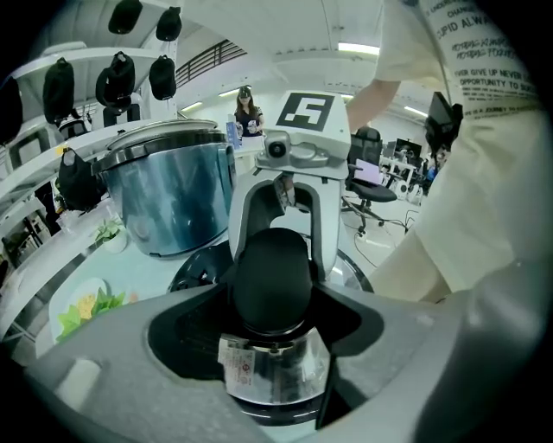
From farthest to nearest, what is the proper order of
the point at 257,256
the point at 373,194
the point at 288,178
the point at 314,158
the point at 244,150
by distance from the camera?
1. the point at 244,150
2. the point at 373,194
3. the point at 288,178
4. the point at 314,158
5. the point at 257,256

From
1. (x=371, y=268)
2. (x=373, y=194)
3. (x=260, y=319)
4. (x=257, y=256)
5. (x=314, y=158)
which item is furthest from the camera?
(x=373, y=194)

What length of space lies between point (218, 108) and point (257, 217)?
545.4 centimetres

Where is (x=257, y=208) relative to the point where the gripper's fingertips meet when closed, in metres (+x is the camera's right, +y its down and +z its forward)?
(-0.025, -0.067, 0.036)

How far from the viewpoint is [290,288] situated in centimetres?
7.1

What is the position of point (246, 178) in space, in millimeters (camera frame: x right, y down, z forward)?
(-29, -48, 143)

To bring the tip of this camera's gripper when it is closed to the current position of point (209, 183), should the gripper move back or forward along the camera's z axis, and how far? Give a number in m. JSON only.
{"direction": "forward", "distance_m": 0.079}

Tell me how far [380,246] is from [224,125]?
17.280ft

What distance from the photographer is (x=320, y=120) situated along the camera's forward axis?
0.337 ft

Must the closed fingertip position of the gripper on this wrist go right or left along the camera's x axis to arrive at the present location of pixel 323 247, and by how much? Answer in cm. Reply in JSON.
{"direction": "right", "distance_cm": 3.3}

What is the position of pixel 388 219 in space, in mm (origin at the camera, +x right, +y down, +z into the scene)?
(1685, -20, 1529)

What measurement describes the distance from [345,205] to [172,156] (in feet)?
6.768

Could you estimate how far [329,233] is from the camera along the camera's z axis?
103mm

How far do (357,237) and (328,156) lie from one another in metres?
1.377

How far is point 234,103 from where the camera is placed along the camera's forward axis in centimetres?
335.5

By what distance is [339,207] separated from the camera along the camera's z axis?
4.32 inches

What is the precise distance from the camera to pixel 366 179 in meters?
1.306

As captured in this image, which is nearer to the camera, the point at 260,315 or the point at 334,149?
the point at 260,315

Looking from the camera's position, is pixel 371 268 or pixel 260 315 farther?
pixel 371 268

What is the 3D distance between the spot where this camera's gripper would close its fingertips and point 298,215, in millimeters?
232

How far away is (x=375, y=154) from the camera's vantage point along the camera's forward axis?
50.89 inches

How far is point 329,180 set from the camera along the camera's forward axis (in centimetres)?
11.9

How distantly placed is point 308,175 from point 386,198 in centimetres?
152.3

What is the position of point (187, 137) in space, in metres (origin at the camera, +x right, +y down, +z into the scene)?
(-0.113, -0.111, 0.138)

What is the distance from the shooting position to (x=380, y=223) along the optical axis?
1.383 m

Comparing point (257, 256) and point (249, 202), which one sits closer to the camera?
point (257, 256)

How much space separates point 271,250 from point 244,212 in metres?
0.052
